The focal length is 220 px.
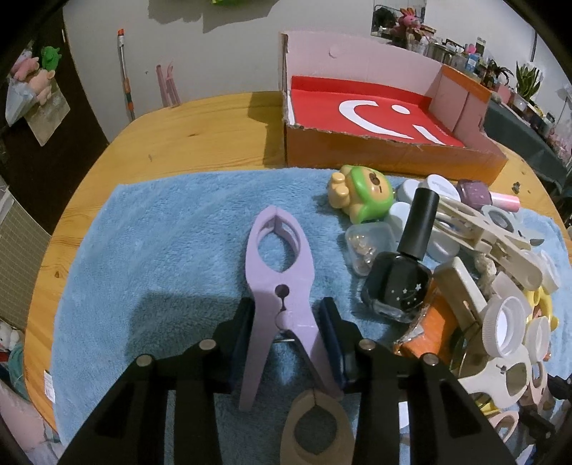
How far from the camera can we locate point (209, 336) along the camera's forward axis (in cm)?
11.7

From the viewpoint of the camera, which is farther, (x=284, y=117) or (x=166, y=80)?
(x=166, y=80)

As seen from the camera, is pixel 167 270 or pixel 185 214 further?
pixel 185 214

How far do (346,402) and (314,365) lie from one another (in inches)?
1.44

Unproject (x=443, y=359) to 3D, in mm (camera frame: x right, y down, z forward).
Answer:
(88, 62, 88)

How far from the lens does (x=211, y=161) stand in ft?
0.676

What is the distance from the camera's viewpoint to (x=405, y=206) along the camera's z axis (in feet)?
0.485

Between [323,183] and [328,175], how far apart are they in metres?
0.011

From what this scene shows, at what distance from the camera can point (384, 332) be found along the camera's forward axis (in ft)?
0.377

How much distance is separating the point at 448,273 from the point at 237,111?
31.6 cm

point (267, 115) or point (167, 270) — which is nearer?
point (167, 270)

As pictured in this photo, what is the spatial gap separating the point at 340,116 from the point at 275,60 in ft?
3.224

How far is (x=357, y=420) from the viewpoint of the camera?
0.090 m

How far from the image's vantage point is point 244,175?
18.2 cm

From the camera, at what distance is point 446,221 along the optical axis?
0.413 feet

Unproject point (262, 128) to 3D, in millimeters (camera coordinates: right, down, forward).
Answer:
(-28, -144, 235)

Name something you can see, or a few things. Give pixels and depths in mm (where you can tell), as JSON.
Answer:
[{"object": "lilac clothes peg", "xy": [279, 272]}, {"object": "blue towel", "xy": [171, 232], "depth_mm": 155}, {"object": "wooden table", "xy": [200, 133], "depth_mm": 240}]

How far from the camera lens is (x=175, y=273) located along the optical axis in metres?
0.138
